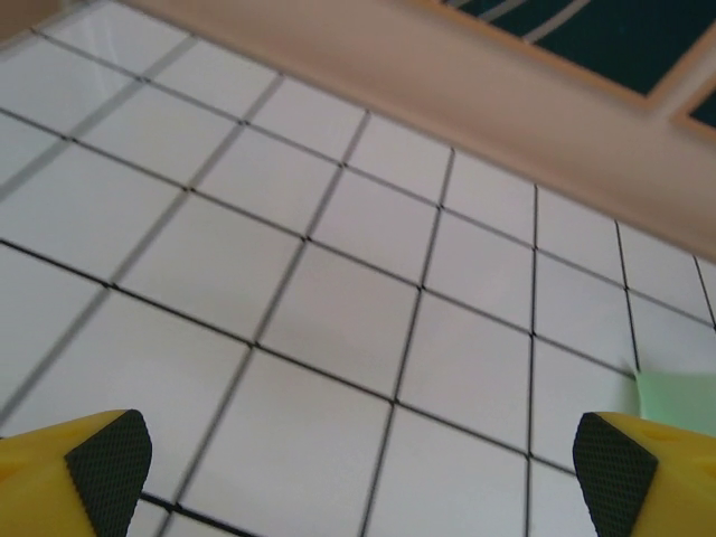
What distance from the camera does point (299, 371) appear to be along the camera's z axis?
0.29 metres

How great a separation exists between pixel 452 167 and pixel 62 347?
1.225 feet

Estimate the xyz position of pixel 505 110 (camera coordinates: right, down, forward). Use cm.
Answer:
(15.8, -17.1, 46.7)

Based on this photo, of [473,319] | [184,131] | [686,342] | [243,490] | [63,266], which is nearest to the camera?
[243,490]

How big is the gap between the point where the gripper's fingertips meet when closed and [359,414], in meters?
0.20

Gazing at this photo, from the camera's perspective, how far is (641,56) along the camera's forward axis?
1.308 ft

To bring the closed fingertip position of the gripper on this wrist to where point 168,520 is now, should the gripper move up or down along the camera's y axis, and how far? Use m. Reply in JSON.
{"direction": "down", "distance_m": 0.092}

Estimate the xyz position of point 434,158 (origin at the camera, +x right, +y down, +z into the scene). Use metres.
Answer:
(0.082, -0.117, 0.460)

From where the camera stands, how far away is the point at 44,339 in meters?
0.25

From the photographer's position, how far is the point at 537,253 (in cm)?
42.0

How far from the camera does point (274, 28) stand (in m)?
0.47

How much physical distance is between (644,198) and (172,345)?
1.664ft

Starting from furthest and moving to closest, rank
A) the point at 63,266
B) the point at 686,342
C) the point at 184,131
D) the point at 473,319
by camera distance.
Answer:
the point at 686,342
the point at 184,131
the point at 473,319
the point at 63,266

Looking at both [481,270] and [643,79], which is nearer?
[481,270]

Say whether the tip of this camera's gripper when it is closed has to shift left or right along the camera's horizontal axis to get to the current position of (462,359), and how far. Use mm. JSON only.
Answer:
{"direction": "right", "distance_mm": 78}

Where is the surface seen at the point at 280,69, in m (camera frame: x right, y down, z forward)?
(-0.082, -0.218, 0.476)

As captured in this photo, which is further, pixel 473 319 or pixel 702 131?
pixel 702 131

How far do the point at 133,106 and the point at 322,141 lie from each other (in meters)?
0.17

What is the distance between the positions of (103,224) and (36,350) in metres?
0.10

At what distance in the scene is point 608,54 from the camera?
40.5 centimetres

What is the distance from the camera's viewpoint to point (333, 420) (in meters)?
0.28

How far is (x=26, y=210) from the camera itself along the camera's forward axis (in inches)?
11.70

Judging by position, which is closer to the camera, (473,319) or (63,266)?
(63,266)

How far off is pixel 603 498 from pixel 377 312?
0.25 m

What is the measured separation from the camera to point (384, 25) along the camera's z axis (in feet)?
1.44

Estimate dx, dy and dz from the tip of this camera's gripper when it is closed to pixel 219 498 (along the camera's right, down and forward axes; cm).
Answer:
(-7.4, 8.7, 14.0)

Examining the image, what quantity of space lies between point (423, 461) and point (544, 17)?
1.285ft
